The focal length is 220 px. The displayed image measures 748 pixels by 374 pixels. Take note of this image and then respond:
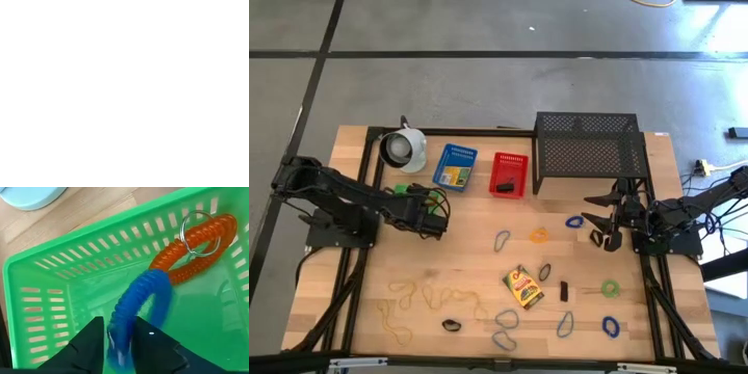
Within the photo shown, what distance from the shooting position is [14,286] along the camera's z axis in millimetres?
136

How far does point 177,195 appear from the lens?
0.107m

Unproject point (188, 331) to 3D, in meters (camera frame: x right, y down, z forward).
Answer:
(0.043, 0.035, 0.152)

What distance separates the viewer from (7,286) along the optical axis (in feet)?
0.438

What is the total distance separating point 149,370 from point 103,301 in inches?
3.97

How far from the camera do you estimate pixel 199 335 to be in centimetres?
15.0

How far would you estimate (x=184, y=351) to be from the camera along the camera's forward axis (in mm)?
73

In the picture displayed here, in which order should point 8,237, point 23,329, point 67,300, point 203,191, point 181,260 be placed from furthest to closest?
point 8,237, point 67,300, point 181,260, point 23,329, point 203,191

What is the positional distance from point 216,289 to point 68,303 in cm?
11.2

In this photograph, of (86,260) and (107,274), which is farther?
(107,274)

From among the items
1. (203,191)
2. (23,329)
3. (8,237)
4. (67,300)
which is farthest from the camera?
(8,237)

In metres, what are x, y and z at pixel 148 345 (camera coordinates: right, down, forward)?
(0.009, 0.023, 0.077)

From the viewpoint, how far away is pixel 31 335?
5.50 inches

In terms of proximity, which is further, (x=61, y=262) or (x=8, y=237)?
(x=8, y=237)

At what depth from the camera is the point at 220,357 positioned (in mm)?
145

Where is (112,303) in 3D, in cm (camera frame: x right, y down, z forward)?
(-1.0, 1.8, 17.1)

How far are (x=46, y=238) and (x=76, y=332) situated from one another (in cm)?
9.3

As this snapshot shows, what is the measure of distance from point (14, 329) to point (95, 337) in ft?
0.258

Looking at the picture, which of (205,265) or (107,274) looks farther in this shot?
(107,274)

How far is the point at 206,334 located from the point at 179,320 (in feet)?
0.062

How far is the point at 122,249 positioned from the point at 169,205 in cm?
4.5

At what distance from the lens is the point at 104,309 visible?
17.2cm

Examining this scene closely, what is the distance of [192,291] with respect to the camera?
155mm
